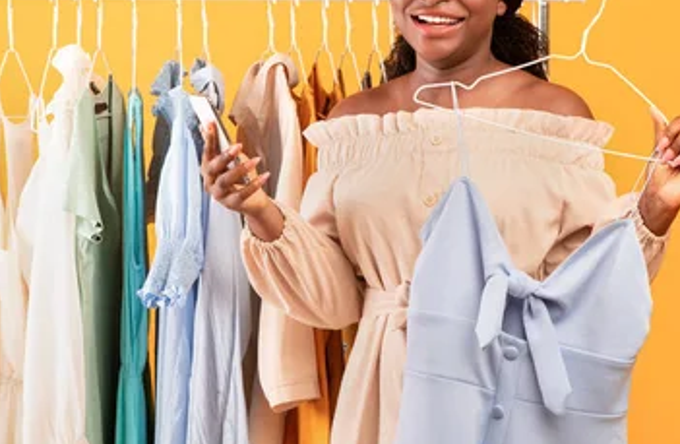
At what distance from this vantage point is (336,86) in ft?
10.2

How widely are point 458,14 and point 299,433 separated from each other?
914 millimetres

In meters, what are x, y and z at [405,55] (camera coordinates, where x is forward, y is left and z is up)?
(2.89, -0.13, 0.32)

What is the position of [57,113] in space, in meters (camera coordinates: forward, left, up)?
(2.93, 0.54, 0.21)

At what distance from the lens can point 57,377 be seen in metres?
2.89

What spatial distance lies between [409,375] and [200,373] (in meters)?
0.73

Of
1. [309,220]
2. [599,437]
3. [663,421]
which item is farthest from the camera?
[663,421]

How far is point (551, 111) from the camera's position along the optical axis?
263cm

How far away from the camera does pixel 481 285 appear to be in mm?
2285

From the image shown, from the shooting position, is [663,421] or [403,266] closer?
[403,266]

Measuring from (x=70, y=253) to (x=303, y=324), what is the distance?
1.52 ft

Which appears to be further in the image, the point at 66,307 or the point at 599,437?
the point at 66,307

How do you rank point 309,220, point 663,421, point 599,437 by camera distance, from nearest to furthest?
point 599,437, point 309,220, point 663,421

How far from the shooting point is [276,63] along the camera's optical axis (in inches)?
117

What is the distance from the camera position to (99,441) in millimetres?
2976

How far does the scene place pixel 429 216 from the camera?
2.51 m

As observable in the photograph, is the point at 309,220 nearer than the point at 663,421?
Yes

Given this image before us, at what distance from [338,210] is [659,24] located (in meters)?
1.68

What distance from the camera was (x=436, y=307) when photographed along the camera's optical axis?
226 centimetres

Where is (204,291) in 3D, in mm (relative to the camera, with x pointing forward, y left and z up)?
(2917, 258, -133)

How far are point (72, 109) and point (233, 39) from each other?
119 centimetres

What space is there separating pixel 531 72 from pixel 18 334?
1100 mm

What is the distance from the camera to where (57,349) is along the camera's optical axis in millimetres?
2895
